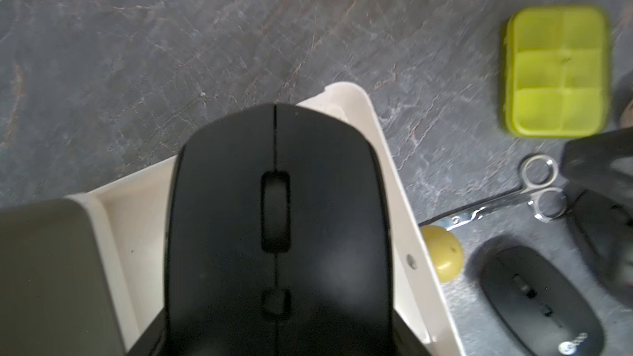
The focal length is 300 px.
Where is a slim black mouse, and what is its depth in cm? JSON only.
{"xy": [540, 306], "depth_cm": 22.5}
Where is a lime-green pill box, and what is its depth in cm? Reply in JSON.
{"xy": [558, 37], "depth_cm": 23.1}
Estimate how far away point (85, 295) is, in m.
0.13
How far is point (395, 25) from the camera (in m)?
0.26
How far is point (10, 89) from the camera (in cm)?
30.1
